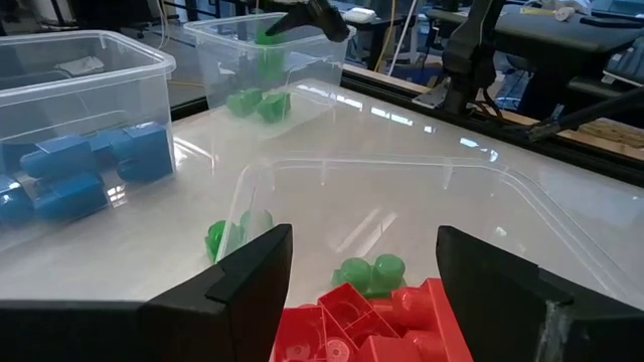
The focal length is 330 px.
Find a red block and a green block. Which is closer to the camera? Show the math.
Red block: at (387, 346), depth ≈ 20.1 cm
Green block: at (274, 107), depth ≈ 52.9 cm
Compare the depths: 20.1 < 52.9
Answer: red block
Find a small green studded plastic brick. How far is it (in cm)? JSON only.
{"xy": [243, 102], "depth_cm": 52.4}
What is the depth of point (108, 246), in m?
0.33
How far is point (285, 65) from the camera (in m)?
0.48
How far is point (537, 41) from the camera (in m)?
0.77
